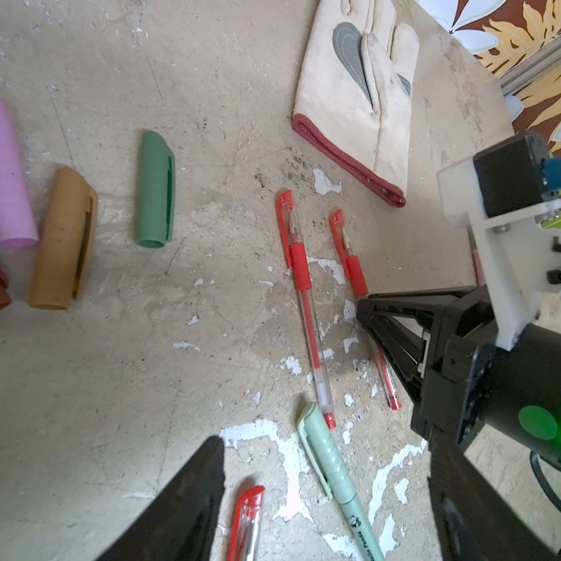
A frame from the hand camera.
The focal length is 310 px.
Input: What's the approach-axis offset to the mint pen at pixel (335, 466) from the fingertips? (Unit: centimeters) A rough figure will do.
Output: 6 centimeters.
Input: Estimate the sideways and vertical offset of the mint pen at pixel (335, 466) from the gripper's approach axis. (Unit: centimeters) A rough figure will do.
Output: Right: 1 centimeter / down: 9 centimeters.
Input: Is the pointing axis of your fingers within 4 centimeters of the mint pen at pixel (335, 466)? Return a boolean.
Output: False
